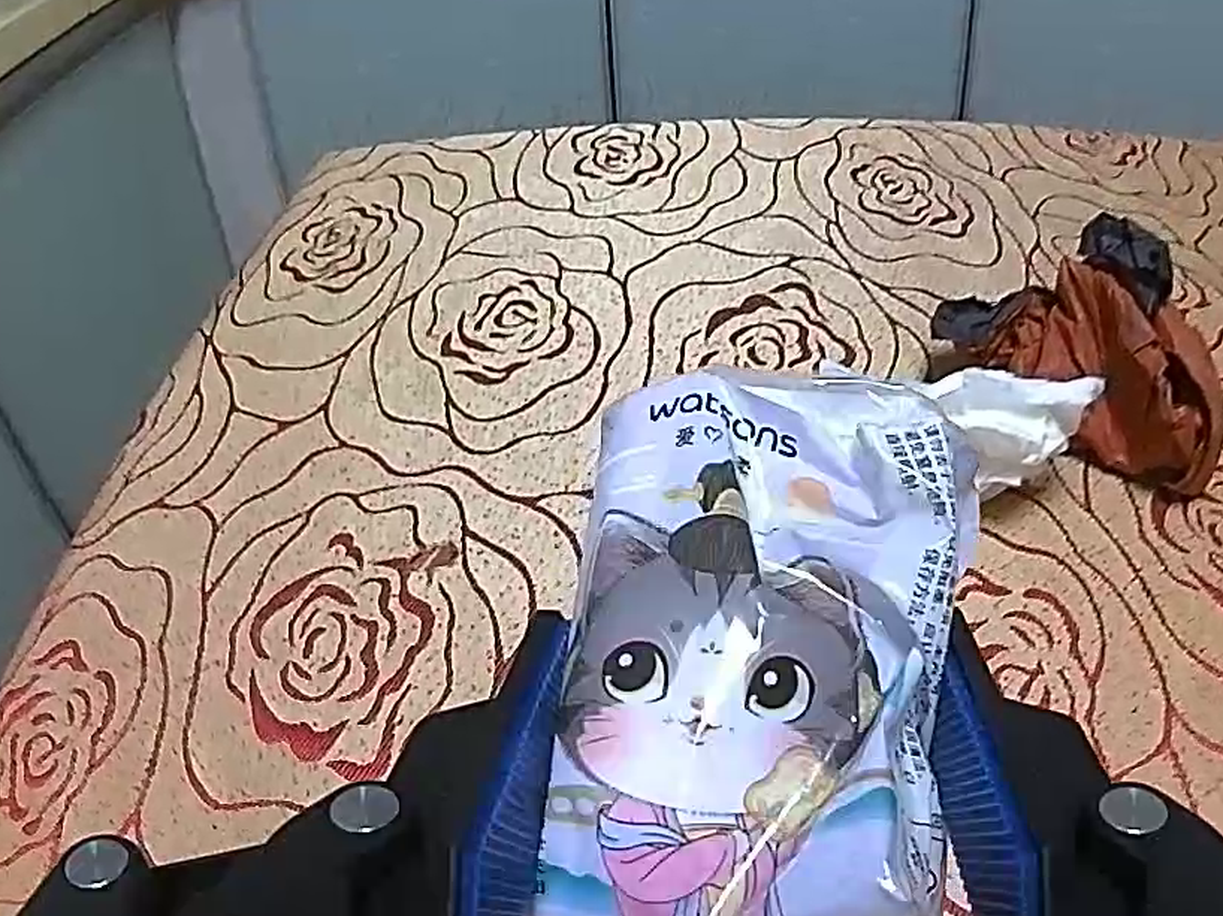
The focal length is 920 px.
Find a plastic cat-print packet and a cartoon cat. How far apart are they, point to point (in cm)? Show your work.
Plastic cat-print packet: pixel (778, 549), depth ≈ 10.4 cm
Cartoon cat: pixel (719, 689), depth ≈ 9.6 cm
Gap across the image ≈ 1.6 cm
Depth gap = 10.4 − 9.6 = 0.8 cm
Straight-line distance = √(gap across the image² + depth gap²) = √(1.6² + 0.8²) = 1.8 cm
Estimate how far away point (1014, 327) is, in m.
0.29
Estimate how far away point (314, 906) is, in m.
0.06
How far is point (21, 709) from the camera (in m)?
0.20
